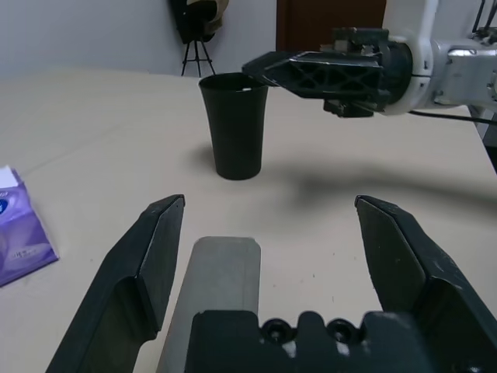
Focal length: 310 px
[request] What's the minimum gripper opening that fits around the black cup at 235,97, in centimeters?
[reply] About 6 centimeters.
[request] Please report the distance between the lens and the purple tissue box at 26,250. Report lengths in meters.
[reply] About 0.26 meters.
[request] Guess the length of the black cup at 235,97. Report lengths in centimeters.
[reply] About 13 centimeters.
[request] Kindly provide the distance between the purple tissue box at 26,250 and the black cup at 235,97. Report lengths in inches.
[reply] About 9 inches.
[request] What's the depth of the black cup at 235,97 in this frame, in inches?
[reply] About 13 inches.
